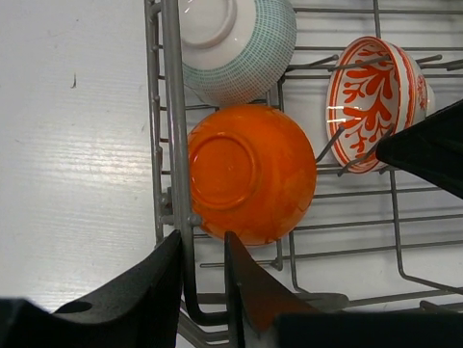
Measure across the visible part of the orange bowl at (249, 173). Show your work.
Physical size ≈ 10.7 cm
Opposite edges: (250, 104), (256, 244)
Size in pixels = √((256 - 250)² + (244 - 104)²) = 140 px
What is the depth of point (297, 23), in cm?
39.3
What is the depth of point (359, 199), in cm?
39.0
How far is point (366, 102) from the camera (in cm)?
34.2
